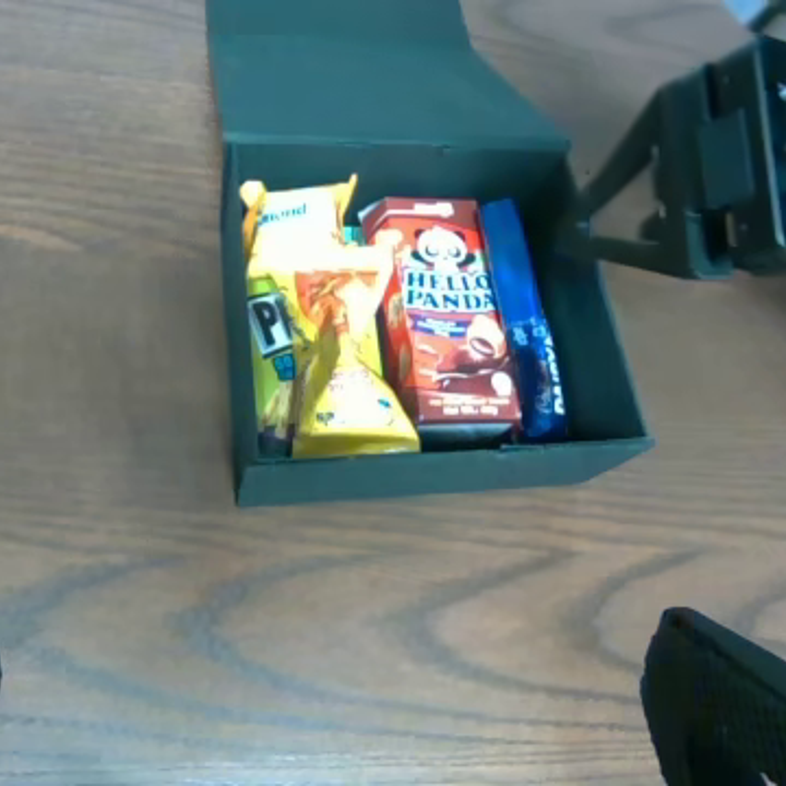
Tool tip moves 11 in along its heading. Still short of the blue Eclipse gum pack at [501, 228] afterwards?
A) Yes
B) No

A

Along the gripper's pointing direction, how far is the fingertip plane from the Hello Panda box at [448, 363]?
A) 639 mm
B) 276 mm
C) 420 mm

B

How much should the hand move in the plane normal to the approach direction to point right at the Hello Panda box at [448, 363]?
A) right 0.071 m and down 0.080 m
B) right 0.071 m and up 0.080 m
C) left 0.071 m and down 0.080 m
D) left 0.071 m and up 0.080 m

A

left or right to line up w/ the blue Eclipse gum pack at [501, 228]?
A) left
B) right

B

